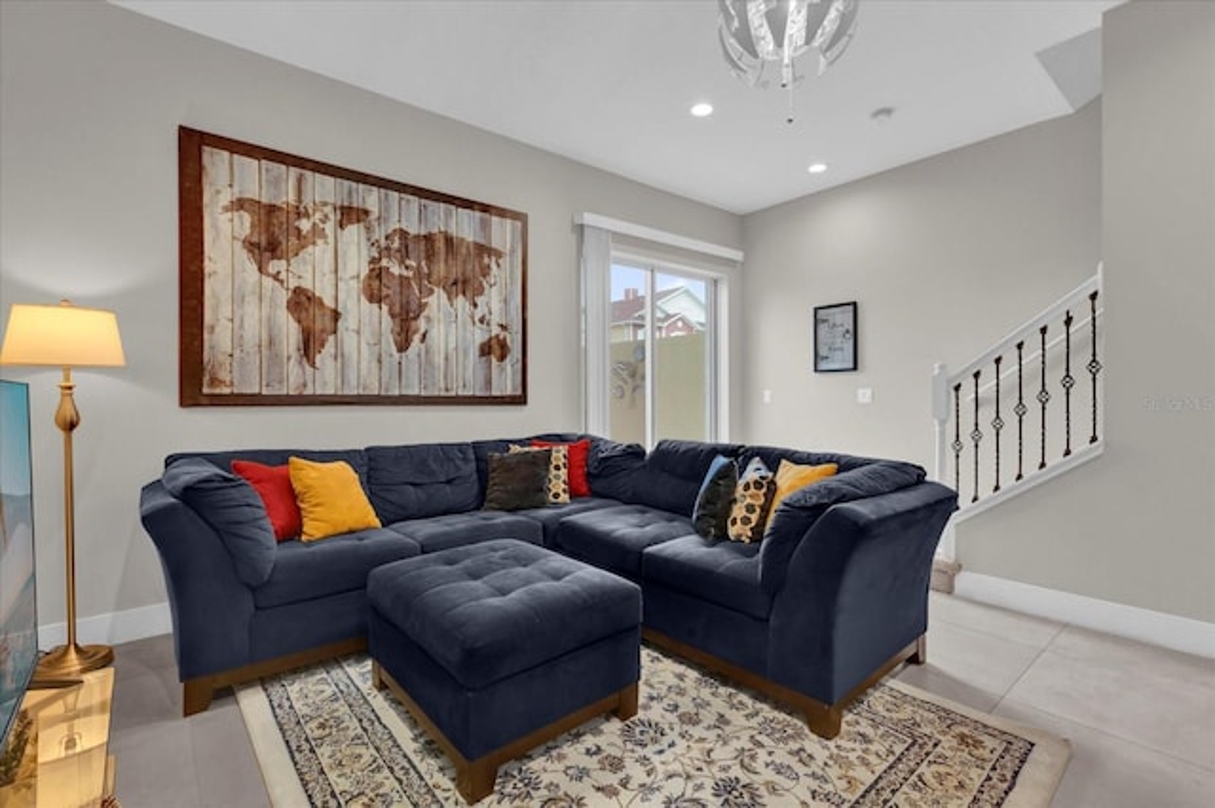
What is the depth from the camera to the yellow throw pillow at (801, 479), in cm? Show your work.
Edges: (770, 508), (838, 465)
Actual size across the view ~ 35.5 cm
Apparent size = sqrt((838 - 770)**2 + (508 - 465)**2) = 80 px
Focal length ~ 590 px
Depth = focal length * actual size / apparent size = 590 * 35.5 / 80 = 261.8 cm
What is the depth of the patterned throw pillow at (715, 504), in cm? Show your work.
Edges: (723, 455), (707, 540)
Actual size across the view ~ 40.2 cm
Apparent size = sqrt((723 - 707)**2 + (540 - 455)**2) = 86 px
Depth = focal length * actual size / apparent size = 590 * 40.2 / 86 = 275.8 cm
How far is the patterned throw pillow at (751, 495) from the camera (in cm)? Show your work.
Edges: (761, 459), (741, 543)
Actual size across the view ~ 38.3 cm
Apparent size = sqrt((761 - 741)**2 + (543 - 459)**2) = 86 px
Depth = focal length * actual size / apparent size = 590 * 38.3 / 86 = 262.8 cm
